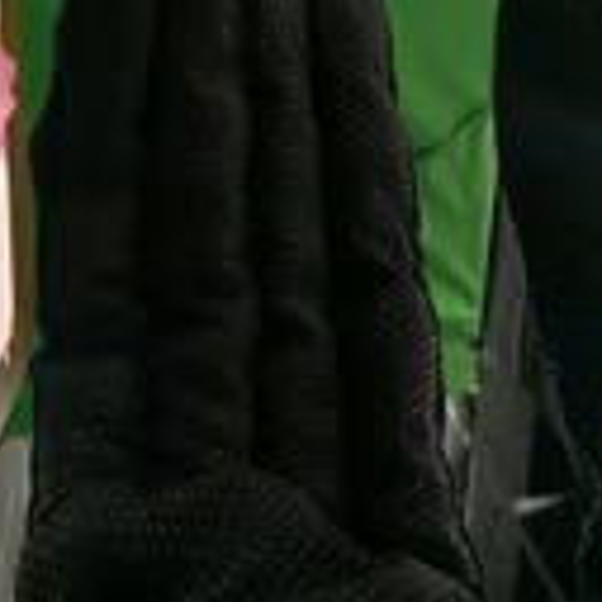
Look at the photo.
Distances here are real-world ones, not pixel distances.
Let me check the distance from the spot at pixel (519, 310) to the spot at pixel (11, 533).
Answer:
approximately 8.0 ft
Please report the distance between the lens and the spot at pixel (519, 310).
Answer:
approximately 9.1 ft
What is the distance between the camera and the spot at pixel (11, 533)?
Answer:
approximately 7.4 ft
